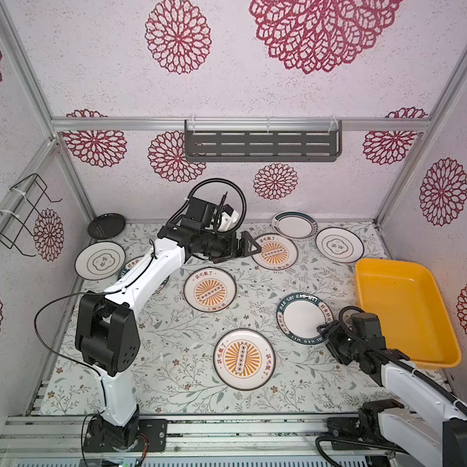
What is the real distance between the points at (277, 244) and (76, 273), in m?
0.736
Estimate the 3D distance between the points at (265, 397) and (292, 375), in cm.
10.1
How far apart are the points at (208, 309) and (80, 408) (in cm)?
43.7
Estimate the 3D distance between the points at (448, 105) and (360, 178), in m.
0.328
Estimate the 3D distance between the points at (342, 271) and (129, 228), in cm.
84.0
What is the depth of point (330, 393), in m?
0.824
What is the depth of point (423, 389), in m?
0.523
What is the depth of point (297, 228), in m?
1.216
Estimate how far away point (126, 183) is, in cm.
114.6
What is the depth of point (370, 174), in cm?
113.4
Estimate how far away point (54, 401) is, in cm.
81.1
